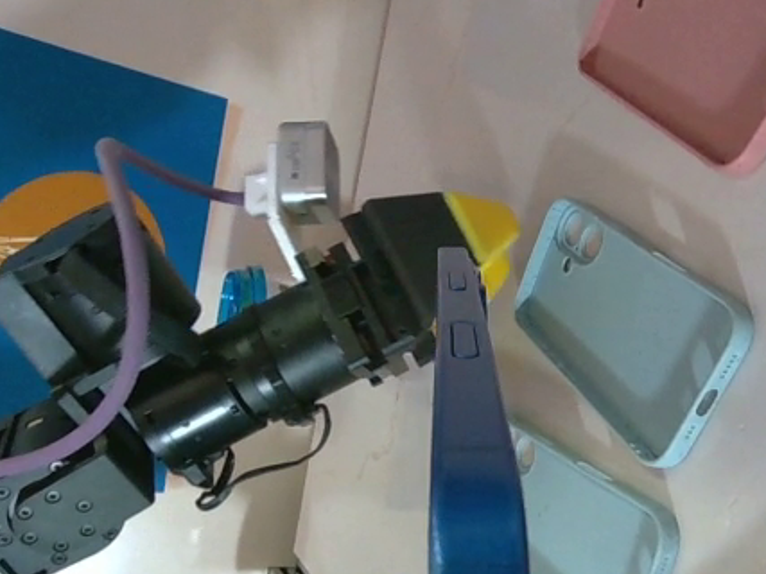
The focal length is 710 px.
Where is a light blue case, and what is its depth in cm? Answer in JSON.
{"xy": [652, 341], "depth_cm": 30.6}
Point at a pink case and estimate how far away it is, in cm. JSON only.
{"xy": [711, 43], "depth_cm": 29.6}
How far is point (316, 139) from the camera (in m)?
0.34
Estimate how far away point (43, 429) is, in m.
0.32
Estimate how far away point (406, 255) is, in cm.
30.1
